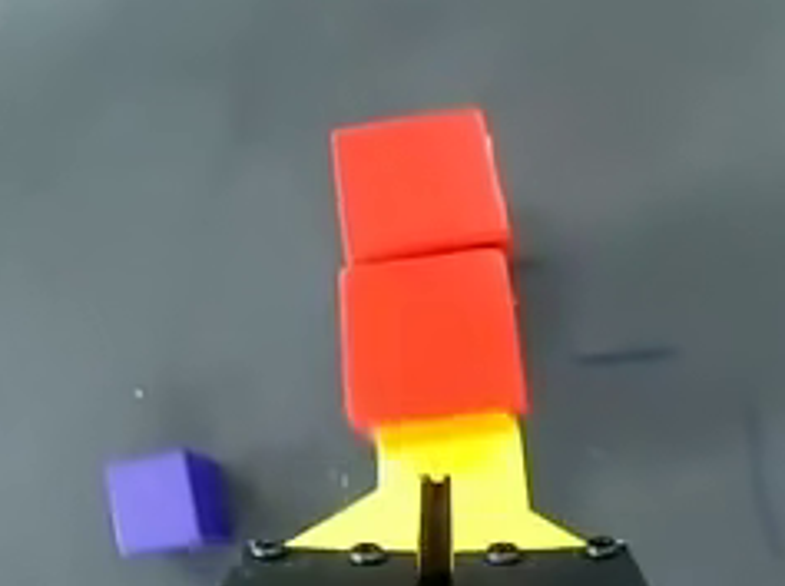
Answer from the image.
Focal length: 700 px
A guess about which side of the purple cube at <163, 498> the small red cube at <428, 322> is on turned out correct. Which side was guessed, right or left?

Right

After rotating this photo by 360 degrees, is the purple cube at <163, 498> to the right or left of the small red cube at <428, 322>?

Left

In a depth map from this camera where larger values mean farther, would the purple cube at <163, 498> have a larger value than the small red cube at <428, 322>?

Yes

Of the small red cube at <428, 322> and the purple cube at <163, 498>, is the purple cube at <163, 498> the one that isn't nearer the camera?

Yes

